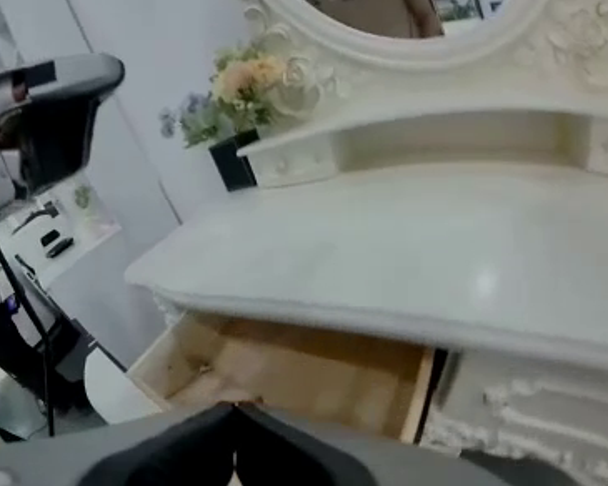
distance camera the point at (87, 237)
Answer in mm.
About 817 millimetres
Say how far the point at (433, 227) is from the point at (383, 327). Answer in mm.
About 135 millimetres
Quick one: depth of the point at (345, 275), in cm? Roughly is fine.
About 26 centimetres
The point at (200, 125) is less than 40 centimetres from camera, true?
No
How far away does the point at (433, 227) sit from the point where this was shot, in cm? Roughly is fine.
About 28 centimetres
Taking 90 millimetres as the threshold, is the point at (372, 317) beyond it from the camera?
Yes
